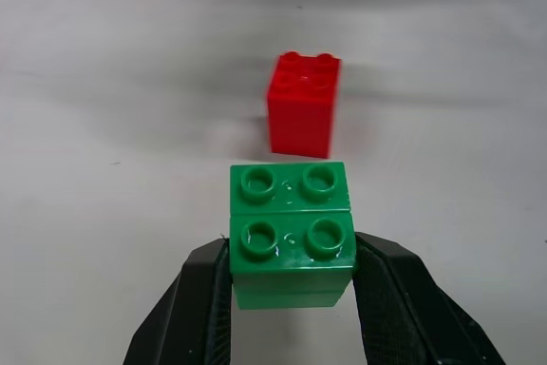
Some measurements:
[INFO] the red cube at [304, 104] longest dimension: 4.6 cm
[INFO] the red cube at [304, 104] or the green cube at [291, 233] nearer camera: The green cube
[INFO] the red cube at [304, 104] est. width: 3.0 cm
